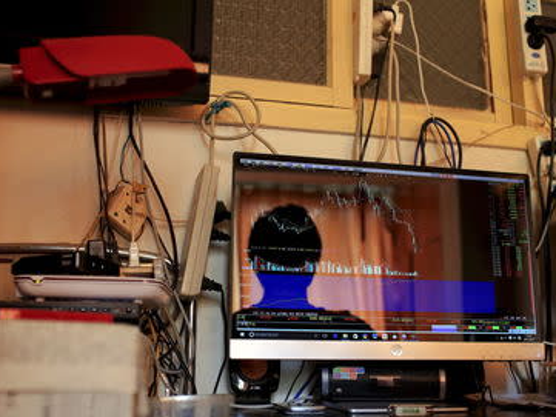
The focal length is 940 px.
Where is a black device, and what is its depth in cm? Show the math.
Location: (401, 380)
Edges: (322, 382), (482, 379)
Size in pixels = sqrt((482 - 322)**2 + (382 - 379)**2) = 160 px
Real size ~ 27.2 cm
Distance = focal length * real size / size in pixels = 940 * 27.2 / 160 = 159.8 cm
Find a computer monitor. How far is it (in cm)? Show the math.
Location: (381, 263)
Edges: (233, 248), (535, 279)
Size in pixels = sqrt((535 - 233)**2 + (279 - 248)**2) = 304 px
Real size ~ 52.8 cm
Distance = focal length * real size / size in pixels = 940 * 52.8 / 304 = 163.3 cm
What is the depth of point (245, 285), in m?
1.57
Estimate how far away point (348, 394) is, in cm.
157.2
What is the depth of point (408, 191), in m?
1.69
